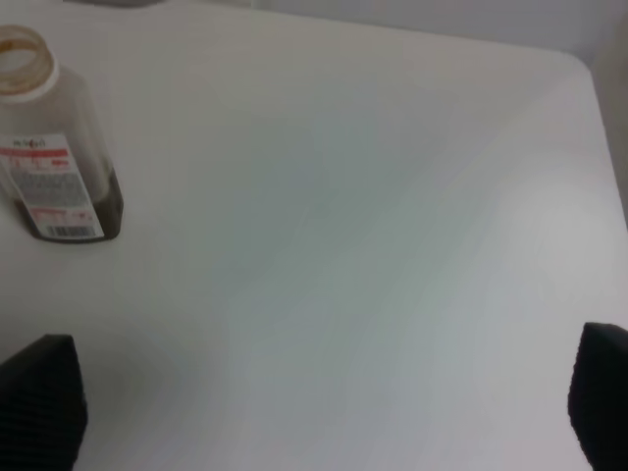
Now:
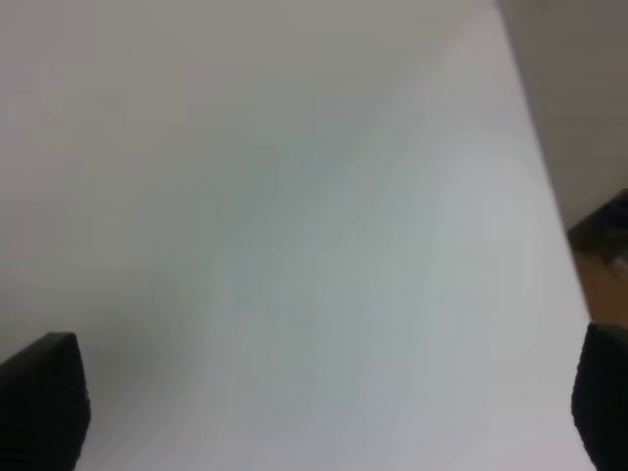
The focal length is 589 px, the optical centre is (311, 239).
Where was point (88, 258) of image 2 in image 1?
[251, 196]
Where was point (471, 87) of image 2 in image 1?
[561, 118]
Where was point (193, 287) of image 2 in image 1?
[321, 227]
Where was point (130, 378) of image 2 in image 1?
[271, 278]
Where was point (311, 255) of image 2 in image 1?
[412, 220]
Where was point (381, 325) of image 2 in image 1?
[460, 278]
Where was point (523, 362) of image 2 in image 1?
[574, 325]
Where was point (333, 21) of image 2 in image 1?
[452, 56]
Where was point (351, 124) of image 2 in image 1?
[457, 132]
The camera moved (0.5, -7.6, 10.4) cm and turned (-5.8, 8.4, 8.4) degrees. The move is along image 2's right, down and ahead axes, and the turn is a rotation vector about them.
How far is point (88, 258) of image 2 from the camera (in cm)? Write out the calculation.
Match in image 1: (251, 196)
Lens distortion: small
Without the rotation = (251, 196) rotated by (5.8, -8.4, -8.4) degrees = (150, 150)
Parallax in y = 150 - 258 = -108 px
Pixels from centre = 150 - 239 = -89 px
Depth = (focal length · move down - pixels from centre · move ahead) / parallax = (589 · (-7.6) - (-89) · 10.4) / (-108) = (-4476.4 - (-925.6)) / (-108) = -3550.8 / (-108) = 32.9 cm
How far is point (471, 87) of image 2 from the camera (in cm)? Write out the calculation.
Match in image 1: (561, 118)
Lens distortion: small
Without the rotation = (561, 118) rotated by (5.8, -8.4, -8.4) degrees = (446, 33)
Parallax in y = 33 - 87 = -54 px
Pixels from centre = 33 - 239 = -206 px
Depth = (focal length · move down - pixels from centre · move ahead) / parallax = (589 · (-7.6) - (-206) · 10.4) / (-54) = (-4476.4 - (-2142.4)) / (-54) = -2334 / (-54) = 43.2 cm
